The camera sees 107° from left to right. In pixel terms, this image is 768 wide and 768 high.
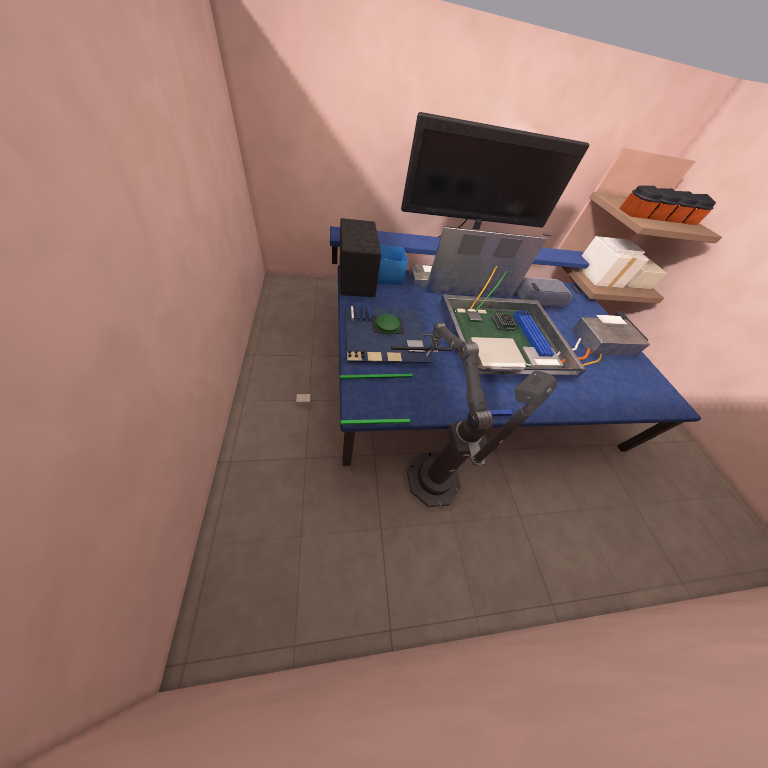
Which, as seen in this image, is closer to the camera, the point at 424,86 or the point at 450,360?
the point at 450,360

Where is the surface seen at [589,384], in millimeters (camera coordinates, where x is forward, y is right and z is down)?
(2429, 1777, 4)

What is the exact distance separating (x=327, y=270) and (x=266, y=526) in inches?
129.63

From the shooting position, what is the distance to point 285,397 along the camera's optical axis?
2767mm

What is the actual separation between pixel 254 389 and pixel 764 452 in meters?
4.960

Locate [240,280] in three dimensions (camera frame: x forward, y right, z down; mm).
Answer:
(2877, -1470, -1060)

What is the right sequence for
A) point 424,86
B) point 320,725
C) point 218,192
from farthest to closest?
point 424,86, point 218,192, point 320,725

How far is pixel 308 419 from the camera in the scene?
2.658 meters

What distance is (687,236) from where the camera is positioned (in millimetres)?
2818

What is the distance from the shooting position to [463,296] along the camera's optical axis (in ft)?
9.049

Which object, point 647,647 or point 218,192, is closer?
point 647,647

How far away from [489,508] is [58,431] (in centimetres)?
263.2

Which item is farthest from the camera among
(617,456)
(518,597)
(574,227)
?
(574,227)

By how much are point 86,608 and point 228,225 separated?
107.76 inches

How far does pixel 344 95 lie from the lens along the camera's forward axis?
2629 millimetres

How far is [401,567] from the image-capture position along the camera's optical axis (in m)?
2.043

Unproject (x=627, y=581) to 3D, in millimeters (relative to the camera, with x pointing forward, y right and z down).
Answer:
(2206, 1912, 1551)

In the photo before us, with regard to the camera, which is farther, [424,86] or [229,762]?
[424,86]

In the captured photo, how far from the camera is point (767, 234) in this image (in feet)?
8.777

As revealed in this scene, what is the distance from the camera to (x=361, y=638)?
1.779 meters

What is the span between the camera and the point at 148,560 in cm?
144.2

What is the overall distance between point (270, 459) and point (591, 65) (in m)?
4.673

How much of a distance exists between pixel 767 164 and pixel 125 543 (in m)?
5.764
